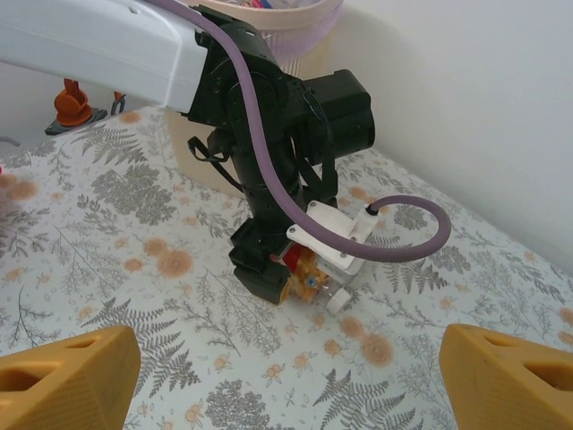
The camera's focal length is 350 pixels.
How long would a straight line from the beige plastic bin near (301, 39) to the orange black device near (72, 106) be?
approximately 545 millimetres
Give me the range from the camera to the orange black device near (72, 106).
approximately 700 millimetres
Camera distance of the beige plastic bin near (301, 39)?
approximately 390 millimetres
